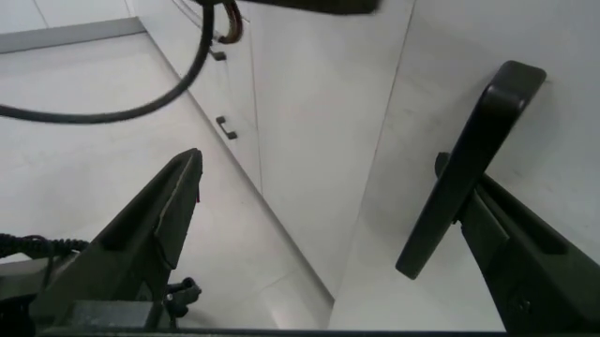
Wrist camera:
Input: dist the spot at column 367, row 172 to the spot at column 428, row 150 (cm)?
Output: about 10.5 cm
Input: Camera distance of the spot at column 360, row 253 (cm)?
Output: about 43.4 cm
Input: Is distance camera to the spot at column 202, row 266 smaller than 100 cm? Yes or no?
Output: yes
